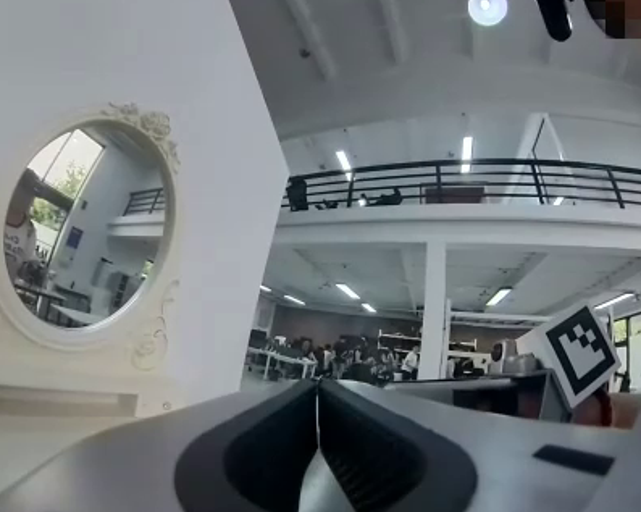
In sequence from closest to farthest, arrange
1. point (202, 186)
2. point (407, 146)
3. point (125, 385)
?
1. point (125, 385)
2. point (202, 186)
3. point (407, 146)

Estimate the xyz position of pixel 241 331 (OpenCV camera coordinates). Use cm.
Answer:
(-38.2, 36.7, 111.6)

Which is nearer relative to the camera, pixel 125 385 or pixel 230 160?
pixel 125 385

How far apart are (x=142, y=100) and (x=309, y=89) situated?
4485 mm

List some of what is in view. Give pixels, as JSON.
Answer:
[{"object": "mirror", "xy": [84, 228]}]

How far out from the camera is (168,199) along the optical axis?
2.410ft

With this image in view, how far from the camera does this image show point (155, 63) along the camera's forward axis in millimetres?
597

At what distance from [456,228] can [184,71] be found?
2872mm

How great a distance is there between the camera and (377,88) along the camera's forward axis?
3895mm

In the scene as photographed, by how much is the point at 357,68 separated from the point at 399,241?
3.269 metres

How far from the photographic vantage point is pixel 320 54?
3.569 meters

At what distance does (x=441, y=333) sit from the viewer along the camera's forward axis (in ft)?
7.440

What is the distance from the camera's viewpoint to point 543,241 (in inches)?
85.55

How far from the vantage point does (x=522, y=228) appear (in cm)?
231.4

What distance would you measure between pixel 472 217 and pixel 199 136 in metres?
2.799

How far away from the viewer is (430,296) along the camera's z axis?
244.8 centimetres

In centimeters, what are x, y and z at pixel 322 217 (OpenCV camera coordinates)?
(2.3, -53.7, 334.8)
